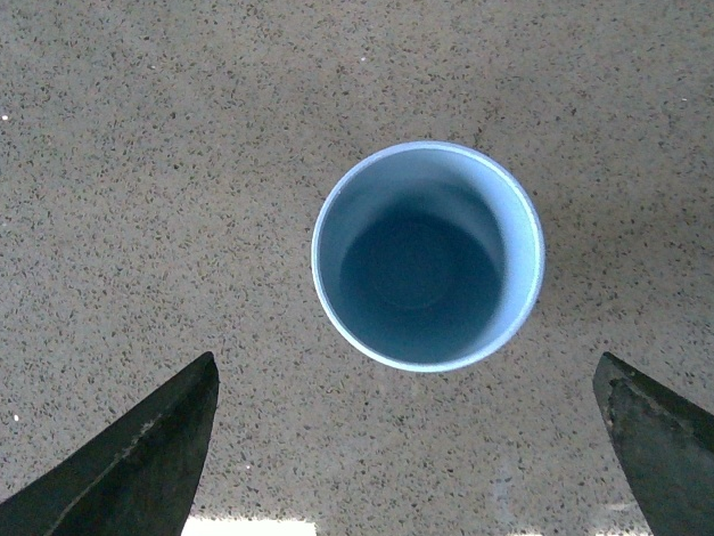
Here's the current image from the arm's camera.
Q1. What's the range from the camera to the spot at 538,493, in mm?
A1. About 239mm.

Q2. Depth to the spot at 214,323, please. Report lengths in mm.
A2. It's 259mm away.

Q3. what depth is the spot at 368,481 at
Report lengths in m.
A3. About 0.246m.

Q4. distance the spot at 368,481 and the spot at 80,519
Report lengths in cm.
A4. I'd say 21.1cm.

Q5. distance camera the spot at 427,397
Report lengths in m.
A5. Estimated at 0.248m.

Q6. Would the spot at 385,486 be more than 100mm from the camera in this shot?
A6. yes

